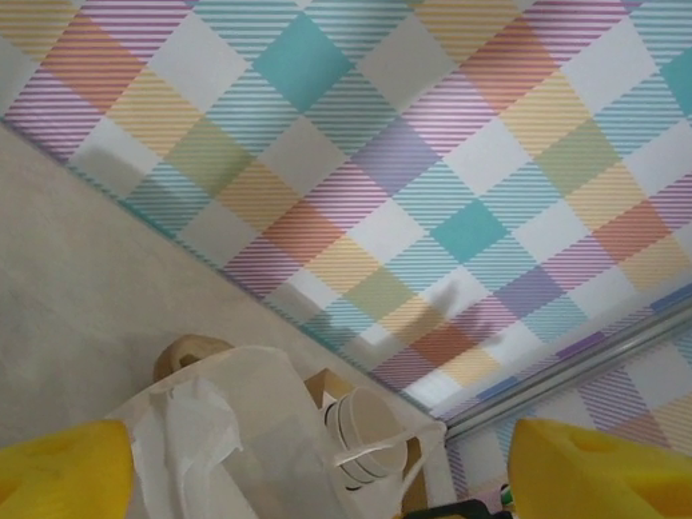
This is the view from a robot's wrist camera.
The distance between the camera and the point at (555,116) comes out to 68.2 centimetres.
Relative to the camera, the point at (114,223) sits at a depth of 65.2 centimetres.
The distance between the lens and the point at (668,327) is 90.8 centimetres.
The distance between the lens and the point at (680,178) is 75.6 centimetres.
